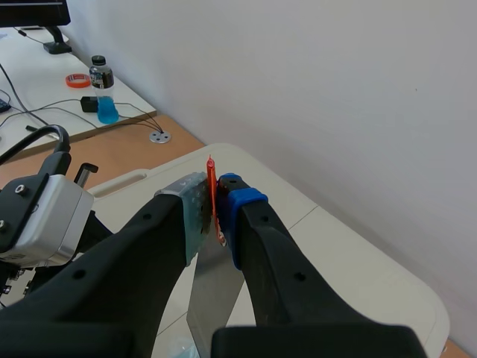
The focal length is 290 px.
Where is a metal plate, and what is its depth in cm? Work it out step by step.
Pixel: (156, 137)
Opposite edges: (149, 136), (170, 138)
Size in pixels = √((170 − 149)² + (138 − 136)²) = 21 px
Real size ≈ 7.1 cm
Depth = focal length × real size ÷ size in pixels = 290 × 7.1 ÷ 21 = 98.0 cm
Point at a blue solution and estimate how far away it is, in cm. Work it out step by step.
Pixel: (108, 115)
Opposite edges: (108, 96), (108, 124)
Size in pixels = 124 − 96 = 28 px
Real size ≈ 9.6 cm
Depth = focal length × real size ÷ size in pixels = 290 × 9.6 ÷ 28 = 99.4 cm
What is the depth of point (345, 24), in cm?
54.2
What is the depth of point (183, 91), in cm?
98.0
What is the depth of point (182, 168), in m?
0.599
